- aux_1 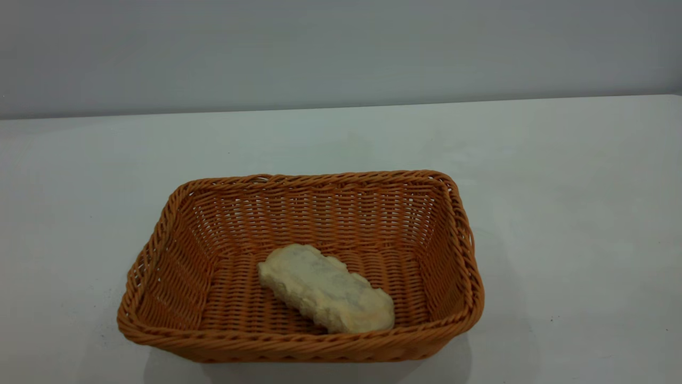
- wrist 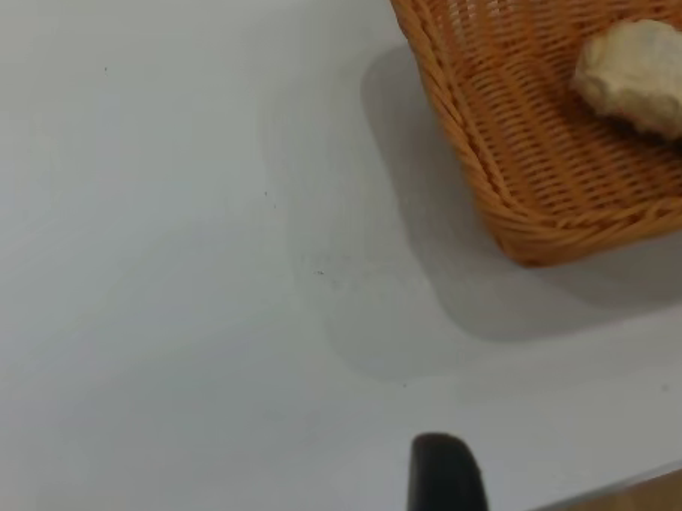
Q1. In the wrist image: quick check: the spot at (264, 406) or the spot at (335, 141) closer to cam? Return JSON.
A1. {"value": "spot at (264, 406)"}

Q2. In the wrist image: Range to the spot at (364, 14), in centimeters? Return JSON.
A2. {"value_cm": 57.6}

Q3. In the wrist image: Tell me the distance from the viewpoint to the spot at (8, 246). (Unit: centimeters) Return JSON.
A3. {"value_cm": 48.8}

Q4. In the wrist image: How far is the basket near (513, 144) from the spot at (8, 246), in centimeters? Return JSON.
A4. {"value_cm": 27.9}

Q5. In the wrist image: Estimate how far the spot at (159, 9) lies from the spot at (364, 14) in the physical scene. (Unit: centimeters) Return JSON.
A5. {"value_cm": 12.7}

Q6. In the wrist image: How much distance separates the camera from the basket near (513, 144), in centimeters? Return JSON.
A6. {"value_cm": 51.0}

